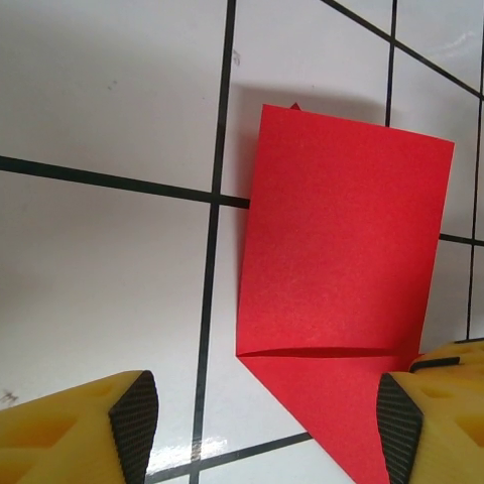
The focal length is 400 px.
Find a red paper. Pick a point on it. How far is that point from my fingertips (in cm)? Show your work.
Where the fingertips would meet: at (267, 389), depth ≈ 9.4 cm
Red paper: at (347, 204), depth ≈ 16.6 cm
Ahead = object depth - fingertip depth = 16.6 - 9.4 = 7.2 cm
Right of the fingertips ≈ 3.4 cm
Down from the fingertips ≈ -5.1 cm
Straight-line distance = √(ahead² + right² + down²) = √(7.2² + 3.4² + (-5.1)²) = 9.5 cm
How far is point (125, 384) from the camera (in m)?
0.082
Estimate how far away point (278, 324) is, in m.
0.163
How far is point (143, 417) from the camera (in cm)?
8.7
